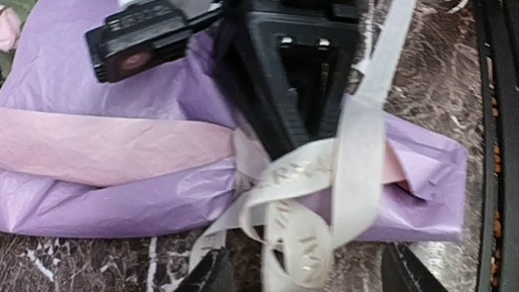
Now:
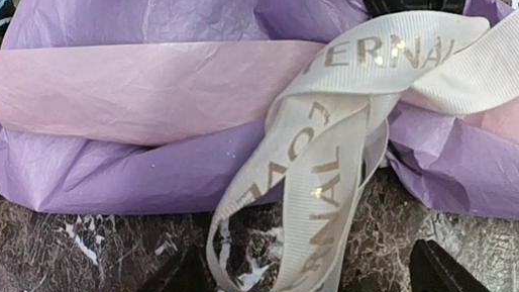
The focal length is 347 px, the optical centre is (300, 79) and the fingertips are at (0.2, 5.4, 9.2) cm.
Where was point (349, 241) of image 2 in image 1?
[239, 261]
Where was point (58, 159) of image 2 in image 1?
[30, 194]
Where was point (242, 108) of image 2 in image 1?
[166, 164]
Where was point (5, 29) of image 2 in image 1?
out of view
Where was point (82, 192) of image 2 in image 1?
[50, 216]
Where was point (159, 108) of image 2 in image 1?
[112, 160]
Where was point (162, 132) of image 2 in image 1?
[111, 177]
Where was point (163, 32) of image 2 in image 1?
[115, 109]
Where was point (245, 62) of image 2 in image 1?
[170, 134]
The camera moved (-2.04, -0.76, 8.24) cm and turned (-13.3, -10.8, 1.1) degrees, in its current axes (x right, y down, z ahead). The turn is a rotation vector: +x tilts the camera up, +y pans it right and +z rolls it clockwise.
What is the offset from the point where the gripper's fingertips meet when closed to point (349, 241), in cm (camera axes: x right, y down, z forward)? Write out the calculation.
Match in image 1: (239, 261)
Lens distortion: too large to triangulate
Depth by eye ≈ 15.3 cm
Right of the camera ≈ 2.4 cm
Down from the camera ≈ 7.8 cm
Offset = (right, down, depth) - fingertips = (2.4, 7.8, 15.3) - (0.2, 5.4, 9.2) = (2.2, 2.4, 6.1) cm
Would the fingertips close on that exact spot? no
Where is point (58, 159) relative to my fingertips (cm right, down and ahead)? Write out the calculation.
Match in image 1: (30, 194)
Lens distortion: too large to triangulate
Depth by eye ≈ 16.1 cm
Right of the camera ≈ -13.8 cm
Down from the camera ≈ 4.6 cm
Offset = (right, down, depth) - fingertips = (-13.8, 4.6, 16.1) - (0.2, 5.4, 9.2) = (-14.0, -0.8, 6.9) cm
Would the fingertips close on that exact spot? no
